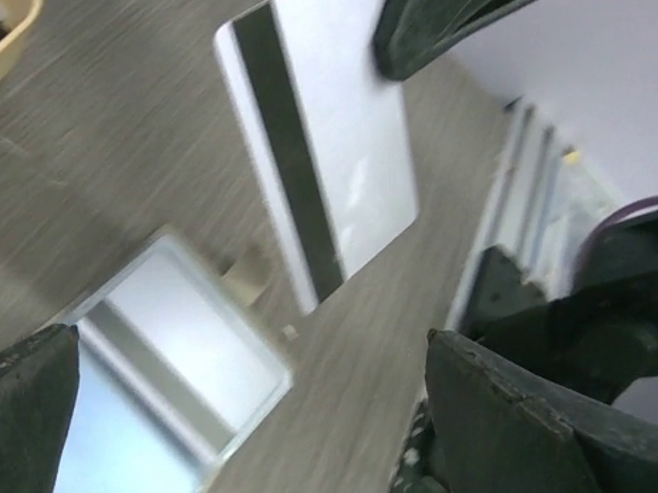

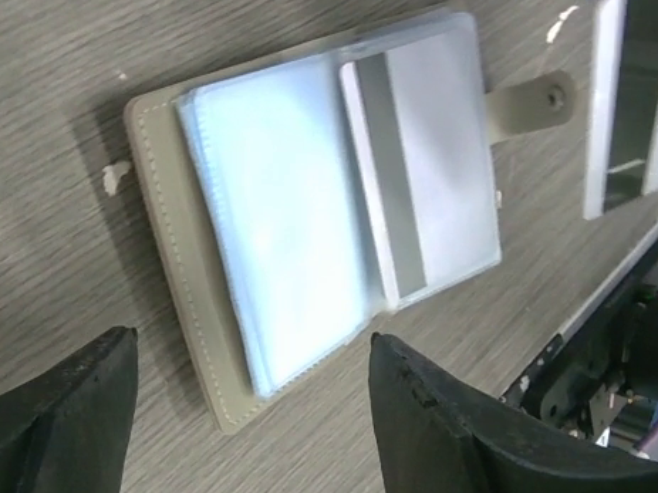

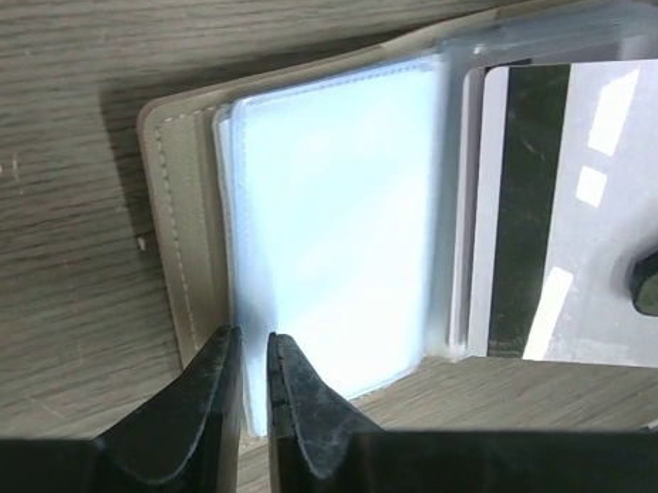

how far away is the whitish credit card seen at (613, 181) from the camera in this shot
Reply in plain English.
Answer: The camera depth at the whitish credit card seen at (613, 181) is 0.156 m.
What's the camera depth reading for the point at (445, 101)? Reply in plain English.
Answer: In camera coordinates, the point at (445, 101) has a depth of 0.158 m.
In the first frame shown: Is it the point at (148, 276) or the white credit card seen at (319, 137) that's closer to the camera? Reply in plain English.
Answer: Of the two, the point at (148, 276) and the white credit card seen at (319, 137), the one nearest the camera is the white credit card seen at (319, 137).
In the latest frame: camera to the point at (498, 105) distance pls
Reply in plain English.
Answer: The z-distance from the camera to the point at (498, 105) is 0.152 m.
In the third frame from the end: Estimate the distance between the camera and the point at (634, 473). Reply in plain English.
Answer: The z-distance from the camera to the point at (634, 473) is 0.070 m.
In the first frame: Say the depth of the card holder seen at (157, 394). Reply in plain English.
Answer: The picture puts the card holder seen at (157, 394) at a depth of 0.258 m.
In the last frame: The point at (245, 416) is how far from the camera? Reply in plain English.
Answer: From the look of it, the point at (245, 416) is 0.171 m from the camera.
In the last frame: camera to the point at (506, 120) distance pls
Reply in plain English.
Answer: Measured from the camera, the point at (506, 120) is 0.153 m away.
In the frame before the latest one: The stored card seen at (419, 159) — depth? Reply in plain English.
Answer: The range from the camera to the stored card seen at (419, 159) is 0.220 m.
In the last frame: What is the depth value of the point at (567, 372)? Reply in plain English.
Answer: The camera is separated from the point at (567, 372) by 0.272 m.
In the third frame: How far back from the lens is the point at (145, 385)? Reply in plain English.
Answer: Relative to the camera, the point at (145, 385) sits at a depth of 0.153 m.
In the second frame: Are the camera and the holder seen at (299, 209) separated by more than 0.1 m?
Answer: yes
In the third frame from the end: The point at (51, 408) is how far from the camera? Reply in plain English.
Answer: Relative to the camera, the point at (51, 408) sits at a depth of 0.122 m.
